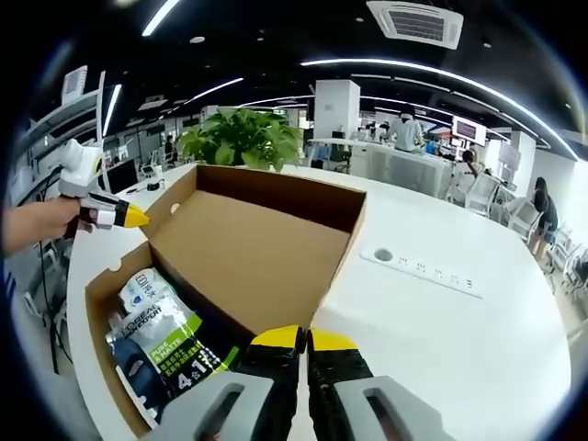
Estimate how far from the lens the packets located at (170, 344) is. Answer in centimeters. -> It's roughly 13.7 centimeters from the lens.
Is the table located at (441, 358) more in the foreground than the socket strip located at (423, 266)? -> yep
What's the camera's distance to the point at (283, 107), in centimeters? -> Roughly 546.5 centimeters from the viewpoint.
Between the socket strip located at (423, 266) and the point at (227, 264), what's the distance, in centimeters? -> It comes to 36.2 centimeters.
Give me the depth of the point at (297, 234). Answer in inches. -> Roughly 7.9 inches.
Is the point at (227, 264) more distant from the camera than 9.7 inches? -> nope
